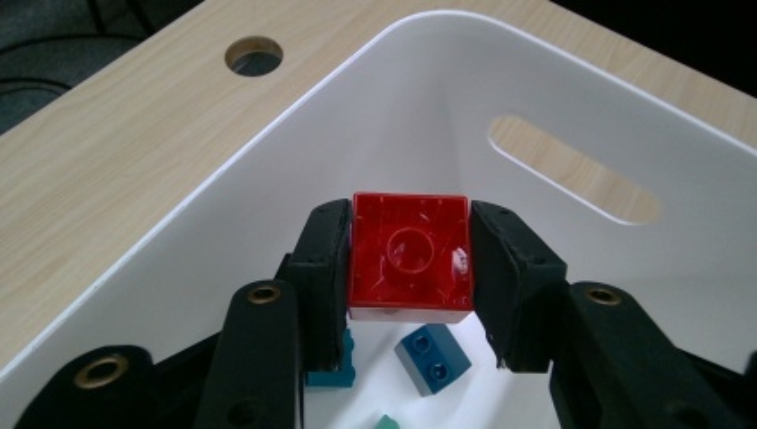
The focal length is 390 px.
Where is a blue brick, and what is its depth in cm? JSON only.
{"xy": [429, 353], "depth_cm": 20.6}
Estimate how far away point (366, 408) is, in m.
0.215
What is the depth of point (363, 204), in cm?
10.1
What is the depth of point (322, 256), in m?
0.077
